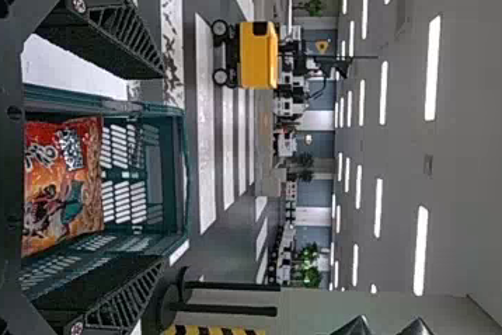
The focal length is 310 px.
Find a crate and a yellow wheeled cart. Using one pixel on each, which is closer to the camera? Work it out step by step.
Crate: pixel (143, 145), depth: about 46.4 cm
Yellow wheeled cart: pixel (248, 38), depth: about 340.5 cm
Depths: 46.4 < 340.5
Closer to the camera: crate
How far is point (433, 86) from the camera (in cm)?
379.9
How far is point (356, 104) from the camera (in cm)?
912.0
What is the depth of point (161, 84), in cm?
227.1
